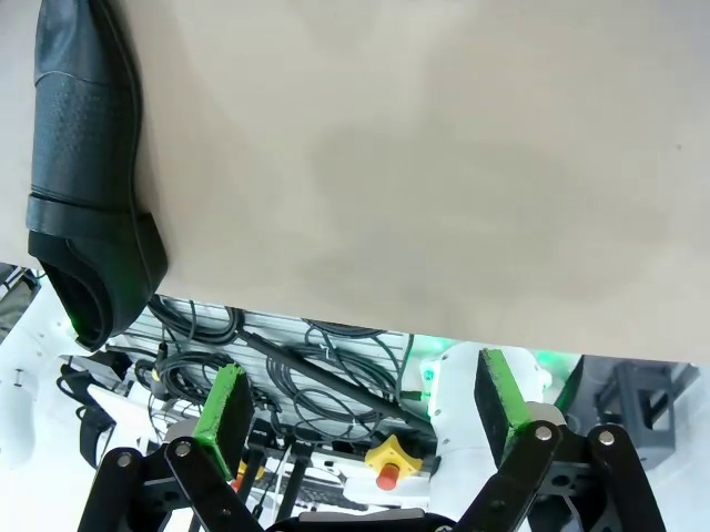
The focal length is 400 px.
As for point (135, 476) and point (78, 272), the farther away is point (78, 272).
Ranking point (379, 294) and point (223, 60) by depth, the farther comes out as point (379, 294).
Point (622, 162) is at a depth of 17.8 centimeters.
From the camera's viewpoint, the closer of point (159, 343) and point (606, 324) is point (606, 324).
